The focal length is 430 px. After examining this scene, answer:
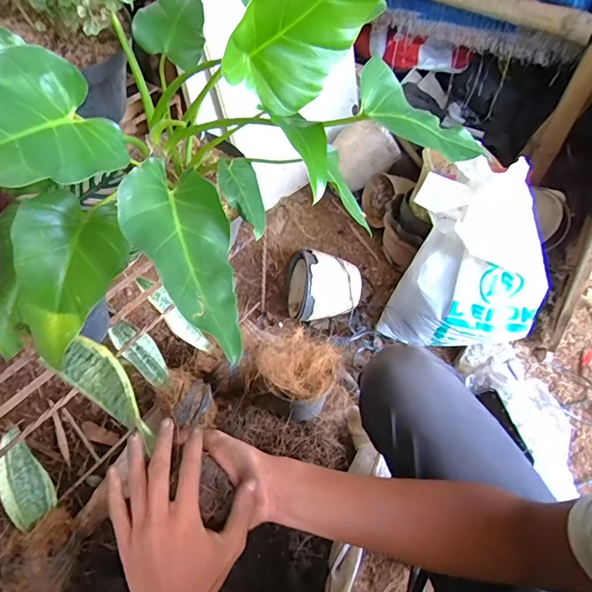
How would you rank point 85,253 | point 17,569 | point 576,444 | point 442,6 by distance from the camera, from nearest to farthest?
point 85,253 → point 17,569 → point 576,444 → point 442,6

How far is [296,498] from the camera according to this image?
0.406 meters

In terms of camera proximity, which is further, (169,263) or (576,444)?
(576,444)

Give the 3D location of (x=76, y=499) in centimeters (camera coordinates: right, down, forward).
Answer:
(-37.9, 35.1, 74.0)

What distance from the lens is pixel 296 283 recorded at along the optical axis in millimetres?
1175

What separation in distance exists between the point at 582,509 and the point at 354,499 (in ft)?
0.611

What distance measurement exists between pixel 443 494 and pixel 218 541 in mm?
212

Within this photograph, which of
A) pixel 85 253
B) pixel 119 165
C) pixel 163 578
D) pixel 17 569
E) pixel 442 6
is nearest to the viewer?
pixel 163 578

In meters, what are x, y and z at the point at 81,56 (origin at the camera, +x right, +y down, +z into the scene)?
(-0.306, -0.341, 0.610)

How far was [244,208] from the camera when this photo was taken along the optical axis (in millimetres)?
618

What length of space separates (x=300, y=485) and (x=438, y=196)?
0.597 m

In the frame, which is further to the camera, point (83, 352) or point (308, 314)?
point (308, 314)

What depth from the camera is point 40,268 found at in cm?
43.3

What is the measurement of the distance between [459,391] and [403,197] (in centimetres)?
73.9

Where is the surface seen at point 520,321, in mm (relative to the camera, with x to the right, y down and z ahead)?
(455, 52, 870)

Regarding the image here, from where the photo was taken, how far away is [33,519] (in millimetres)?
692

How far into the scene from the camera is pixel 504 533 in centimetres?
38.3

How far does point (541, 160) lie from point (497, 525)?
1.249 m

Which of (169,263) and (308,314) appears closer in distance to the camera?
(169,263)

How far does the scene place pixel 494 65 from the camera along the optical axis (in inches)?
50.77

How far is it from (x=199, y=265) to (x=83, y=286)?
0.126 metres

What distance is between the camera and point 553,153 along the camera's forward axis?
1293 millimetres

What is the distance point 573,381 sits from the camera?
0.982 meters
